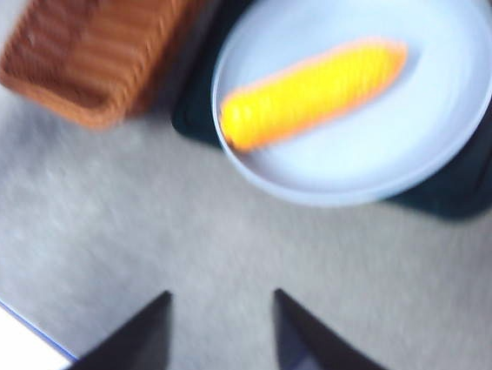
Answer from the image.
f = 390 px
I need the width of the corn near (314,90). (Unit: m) around 0.046 m
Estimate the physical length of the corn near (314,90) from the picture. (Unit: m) around 0.140 m
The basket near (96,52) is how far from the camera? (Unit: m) around 0.428 m
